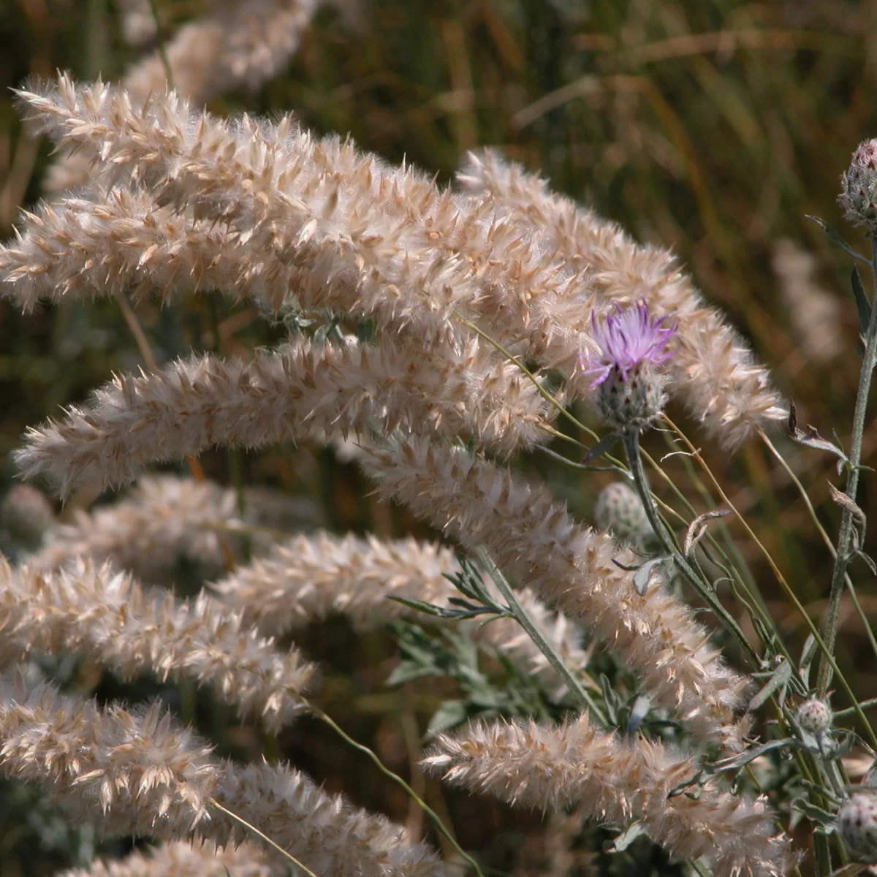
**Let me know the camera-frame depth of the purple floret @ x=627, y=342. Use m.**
About 0.325 m.

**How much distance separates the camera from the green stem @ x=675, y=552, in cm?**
About 33.6 cm.

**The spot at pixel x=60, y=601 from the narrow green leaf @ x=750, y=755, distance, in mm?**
About 171 mm.

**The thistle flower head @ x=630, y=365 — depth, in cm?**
About 32.1 cm.

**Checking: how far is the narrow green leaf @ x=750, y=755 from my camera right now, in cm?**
About 32.5 cm.

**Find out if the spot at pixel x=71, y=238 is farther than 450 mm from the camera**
No.

